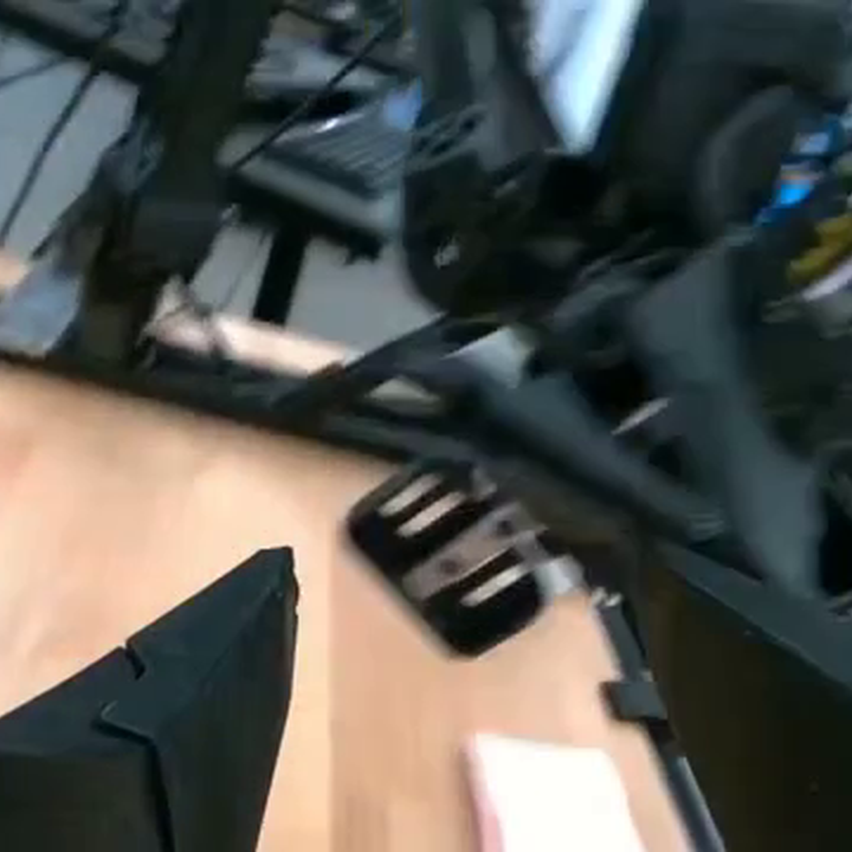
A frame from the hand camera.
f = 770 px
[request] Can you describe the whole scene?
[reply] Two dark gripper jaws reach in from the lower corners over a light wood-coloured surface, where a black slotted piece and a pale pinkish-white item can be seen. Behind the surface's edge is a jumble of dark equipment, cables and frames, with a few spots of blue and yellow at the right. The picture is tilted and blurred.
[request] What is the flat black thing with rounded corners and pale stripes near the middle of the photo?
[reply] It looks like a black plate or bracket with light slots and a strip across it, though its exact purpose isn't clear.
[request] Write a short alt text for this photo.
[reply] A blurry, tilted view past dark gripper jaws of a wooden tabletop with black equipment and cables behind it.
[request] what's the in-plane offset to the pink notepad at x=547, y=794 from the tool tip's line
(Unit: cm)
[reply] Shift 6 centimeters right and 22 centimeters down.
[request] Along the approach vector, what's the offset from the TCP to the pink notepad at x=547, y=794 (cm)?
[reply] Roughly 18 centimeters.
